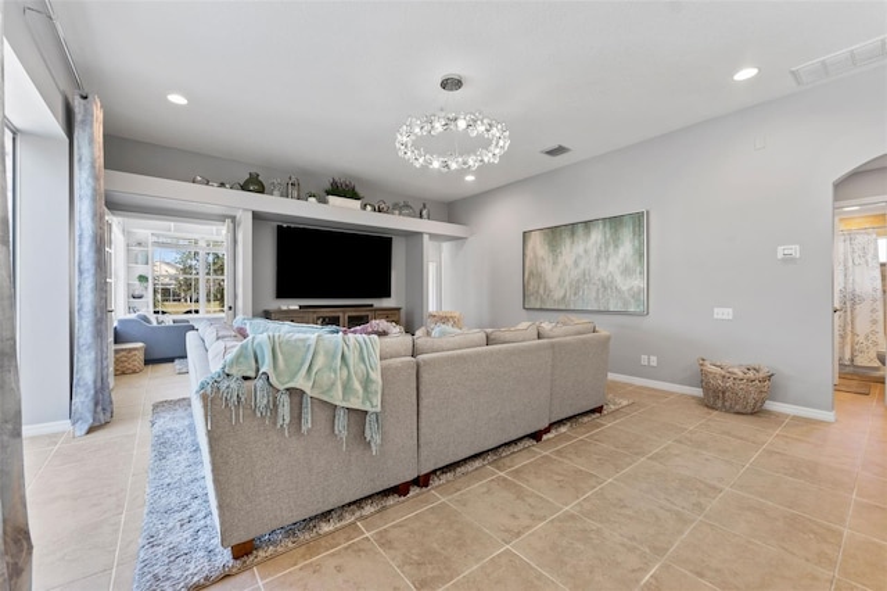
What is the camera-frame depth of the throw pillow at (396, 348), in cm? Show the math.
Edges: (379, 347), (413, 347)
Actual size across the view: about 18.0 cm
Apparent size = 413 - 379 = 34 px
Focal length: about 370 px
Depth = focal length * actual size / apparent size = 370 * 18.0 / 34 = 195.9 cm
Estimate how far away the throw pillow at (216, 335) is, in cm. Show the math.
Edges: (204, 344), (242, 338)
Actual size across the view: about 24.1 cm
Apparent size = sqrt((242 - 204)^2 + (344 - 338)^2) = 38 px
Depth = focal length * actual size / apparent size = 370 * 24.1 / 38 = 234.7 cm
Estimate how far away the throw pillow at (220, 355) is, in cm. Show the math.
Edges: (236, 340), (210, 371)
Actual size across the view: about 19.0 cm
Apparent size = sqrt((236 - 210)^2 + (371 - 340)^2) = 40 px
Depth = focal length * actual size / apparent size = 370 * 19.0 / 40 = 175.8 cm
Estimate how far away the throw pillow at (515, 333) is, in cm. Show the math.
Edges: (486, 337), (538, 330)
Actual size across the view: about 37.3 cm
Apparent size = sqrt((538 - 486)^2 + (337 - 330)^2) = 52 px
Depth = focal length * actual size / apparent size = 370 * 37.3 / 52 = 265.4 cm
